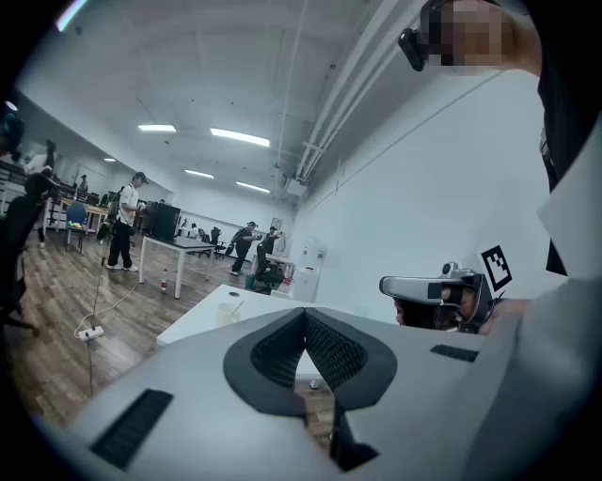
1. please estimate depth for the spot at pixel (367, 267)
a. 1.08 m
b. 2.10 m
a. 1.08 m
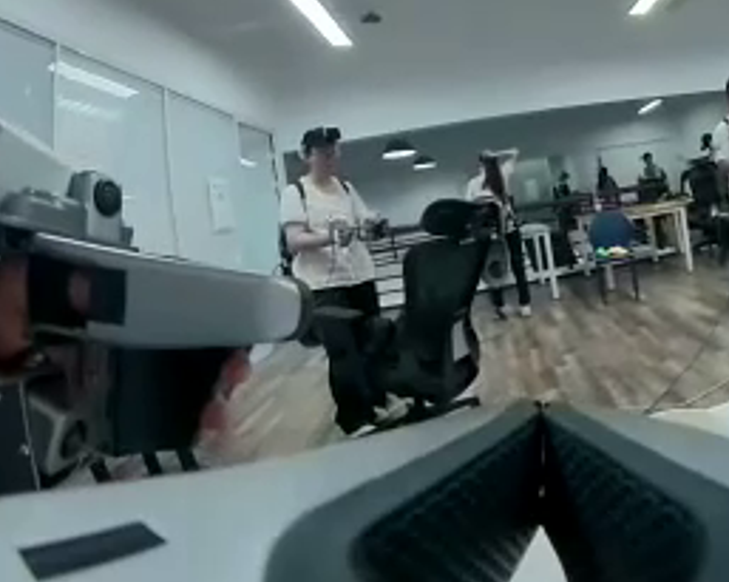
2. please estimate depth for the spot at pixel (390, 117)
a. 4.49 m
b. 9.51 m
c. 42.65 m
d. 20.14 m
a. 4.49 m
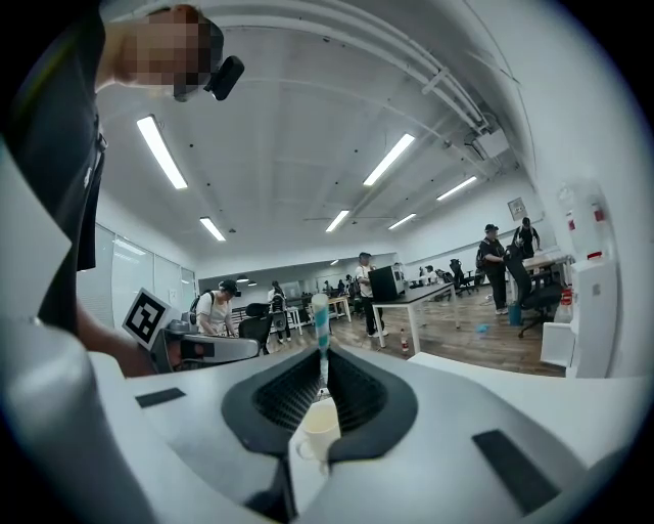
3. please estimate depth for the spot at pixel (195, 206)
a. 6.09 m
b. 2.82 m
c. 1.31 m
b. 2.82 m
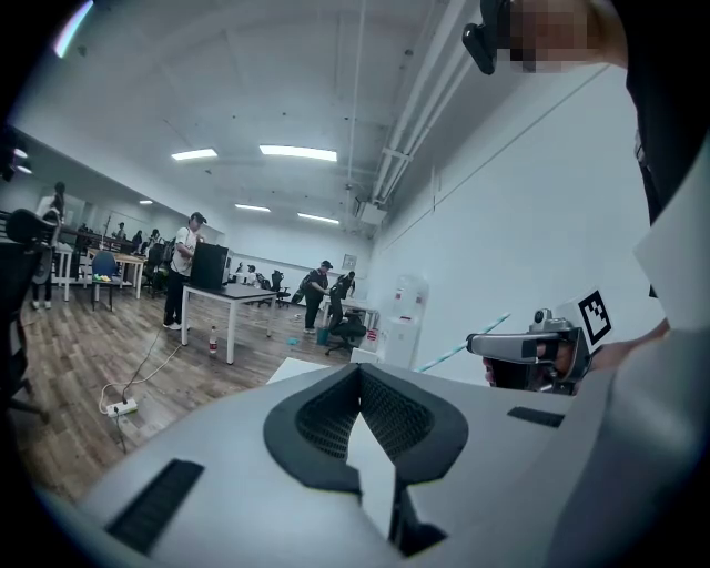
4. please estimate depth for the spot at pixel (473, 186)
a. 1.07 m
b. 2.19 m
a. 1.07 m
